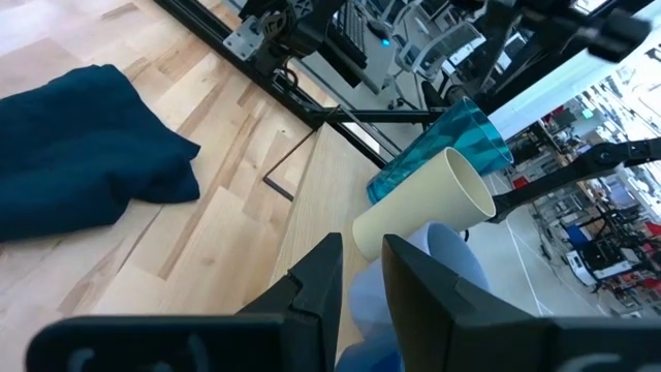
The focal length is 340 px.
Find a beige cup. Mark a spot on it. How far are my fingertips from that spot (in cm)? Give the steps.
Where the fingertips would meet: at (364, 248), depth ≈ 11.0 cm
Beige cup: at (441, 195), depth ≈ 31.5 cm
Ahead = object depth - fingertip depth = 31.5 - 11.0 = 20.5 cm
Right of the fingertips ≈ 9.2 cm
Down from the fingertips ≈ -1.3 cm
Total distance = sqrt(ahead^2 + right^2 + down^2) = sqrt(20.5^2 + 9.2^2 + (-1.3)^2) = 22.5 cm
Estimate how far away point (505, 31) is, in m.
0.327
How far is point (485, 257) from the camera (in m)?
3.352
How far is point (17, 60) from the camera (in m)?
0.378
